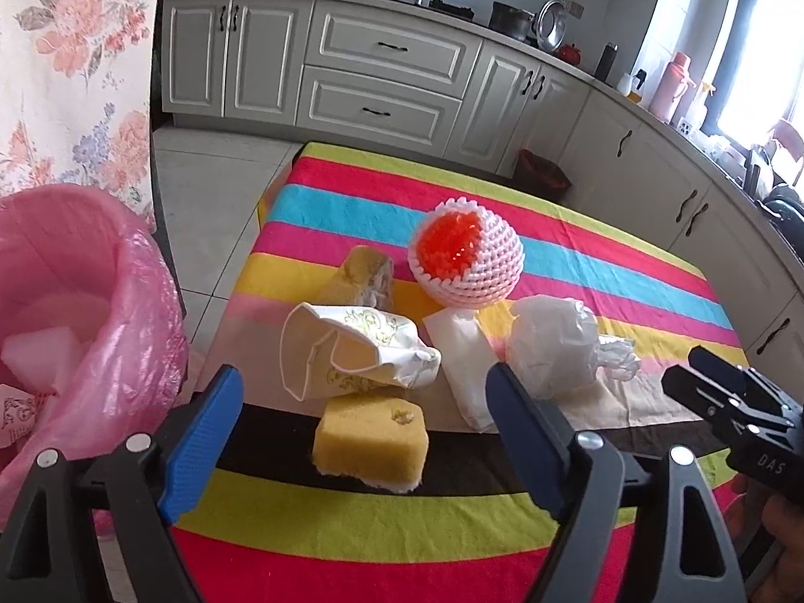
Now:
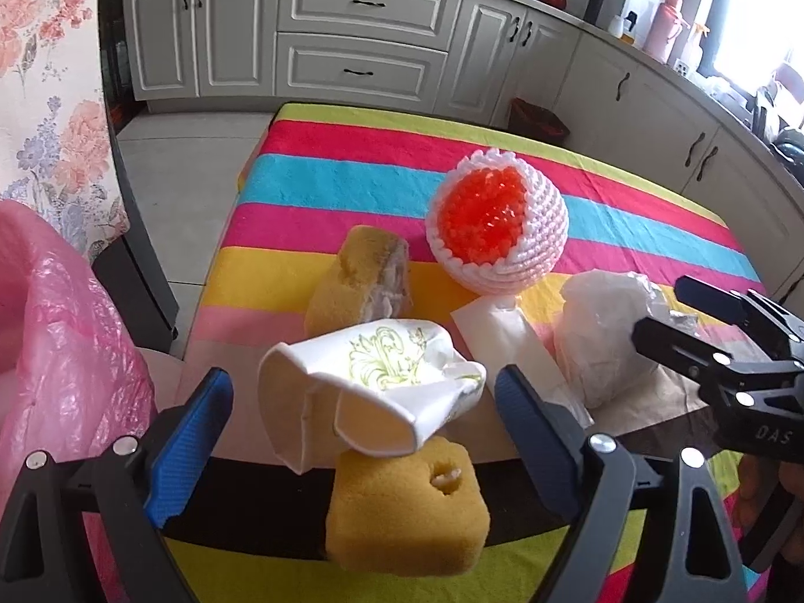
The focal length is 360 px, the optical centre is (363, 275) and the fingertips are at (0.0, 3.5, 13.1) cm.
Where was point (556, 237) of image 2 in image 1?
[508, 267]
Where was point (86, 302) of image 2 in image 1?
[159, 272]
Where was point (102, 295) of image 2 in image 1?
[167, 271]
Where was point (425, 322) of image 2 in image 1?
[400, 316]
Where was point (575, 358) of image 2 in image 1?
[517, 361]
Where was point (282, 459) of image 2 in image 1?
[290, 391]
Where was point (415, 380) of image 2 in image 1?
[387, 347]
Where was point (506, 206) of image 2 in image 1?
[467, 240]
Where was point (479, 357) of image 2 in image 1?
[438, 347]
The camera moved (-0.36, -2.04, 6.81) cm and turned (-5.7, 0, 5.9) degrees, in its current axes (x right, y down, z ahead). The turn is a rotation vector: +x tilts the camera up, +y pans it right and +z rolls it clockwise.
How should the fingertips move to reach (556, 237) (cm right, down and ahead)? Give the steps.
Same point in image 1: (508, 267)
Lens distortion: too large to triangulate
Estimated depth ≈ 17.7 cm
Right of the camera ≈ 10.6 cm
Down from the camera ≈ -2.1 cm
Offset = (right, down, depth) − fingertips = (10.6, -2.1, 17.7) − (0.0, 3.5, 13.1) = (10.6, -5.6, 4.6) cm
Between the fingers? no
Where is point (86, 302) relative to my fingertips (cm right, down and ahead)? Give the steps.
Same point in image 1: (159, 272)
Lens distortion: too large to triangulate
Estimated depth ≈ 11.7 cm
Right of the camera ≈ -11.6 cm
Down from the camera ≈ 1.1 cm
Offset = (right, down, depth) − fingertips = (-11.6, 1.1, 11.7) − (0.0, 3.5, 13.1) = (-11.6, -2.4, -1.4) cm
Between the fingers? no
